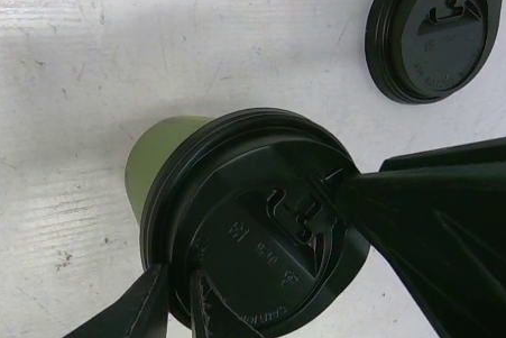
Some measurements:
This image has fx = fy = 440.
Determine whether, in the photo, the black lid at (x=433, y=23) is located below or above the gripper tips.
above
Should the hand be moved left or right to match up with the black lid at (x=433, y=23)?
right
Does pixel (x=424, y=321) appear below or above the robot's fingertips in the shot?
below
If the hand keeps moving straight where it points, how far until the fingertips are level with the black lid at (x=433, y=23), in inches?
7.3 inches
